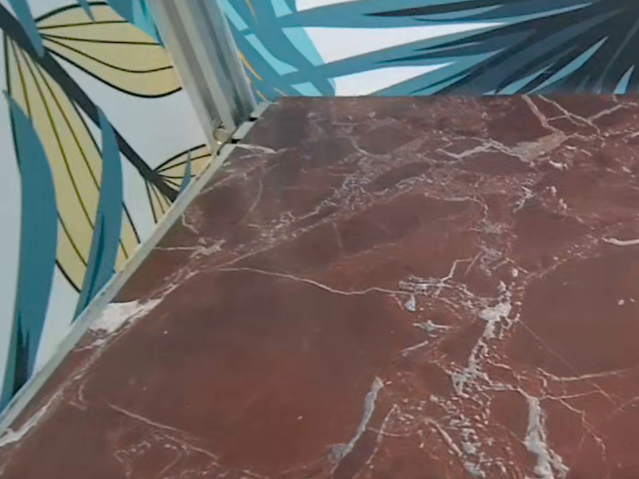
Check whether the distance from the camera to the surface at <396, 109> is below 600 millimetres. Yes
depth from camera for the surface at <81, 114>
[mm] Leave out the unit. 432
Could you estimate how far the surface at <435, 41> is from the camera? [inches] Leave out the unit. 17.3
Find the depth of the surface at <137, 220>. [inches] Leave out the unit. 18.6
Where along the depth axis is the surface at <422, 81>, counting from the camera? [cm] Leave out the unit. 46.2
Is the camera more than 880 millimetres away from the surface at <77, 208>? No
